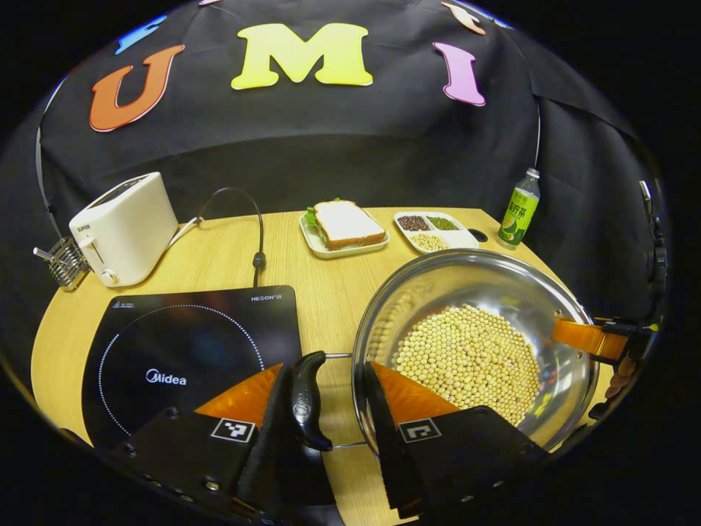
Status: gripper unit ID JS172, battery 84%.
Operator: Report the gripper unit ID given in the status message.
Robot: The gripper unit ID is JS172.
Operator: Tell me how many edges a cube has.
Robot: A cube has 12 edges.
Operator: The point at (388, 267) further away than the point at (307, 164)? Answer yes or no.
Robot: no
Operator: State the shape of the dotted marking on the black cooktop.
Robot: The dotted marking is a circle.
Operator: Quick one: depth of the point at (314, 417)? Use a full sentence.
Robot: The point at (314, 417) lies at roughly 9.2 centimeters from the camera.
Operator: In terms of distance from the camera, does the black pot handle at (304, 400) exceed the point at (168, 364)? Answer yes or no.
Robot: no
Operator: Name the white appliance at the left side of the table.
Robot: It is a toaster.
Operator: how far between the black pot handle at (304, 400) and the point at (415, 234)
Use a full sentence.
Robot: The direct distance between the black pot handle at (304, 400) and the point at (415, 234) works out to 38.1 centimeters.
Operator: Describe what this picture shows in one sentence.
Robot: A gripper reaches over a wooden table holding a Midea cooktop, a metal pan of yellowish beans, a white toaster, a sandwich, a divided dish and a bottle, with colourful letters on a black backdrop.
